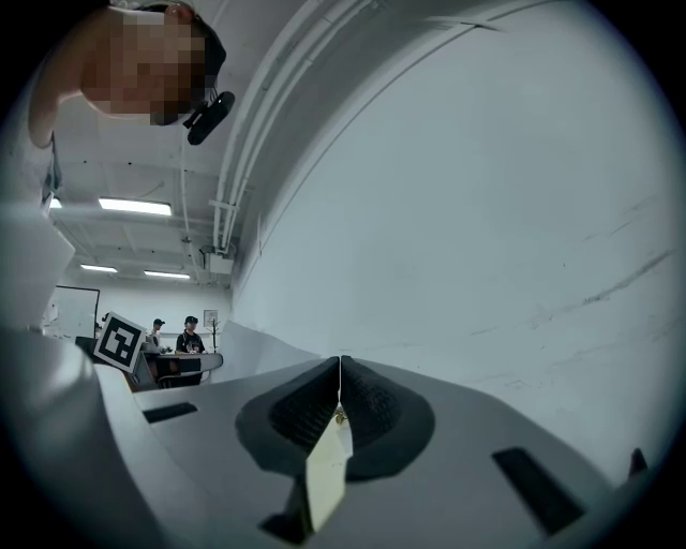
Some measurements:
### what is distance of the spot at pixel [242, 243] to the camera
286.9 centimetres

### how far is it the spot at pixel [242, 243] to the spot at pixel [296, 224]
247.1 centimetres

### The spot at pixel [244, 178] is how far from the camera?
140.2 centimetres

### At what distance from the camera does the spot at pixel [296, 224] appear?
105.6 centimetres

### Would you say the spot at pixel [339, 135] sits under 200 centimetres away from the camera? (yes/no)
yes

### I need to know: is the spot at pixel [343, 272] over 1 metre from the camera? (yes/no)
no

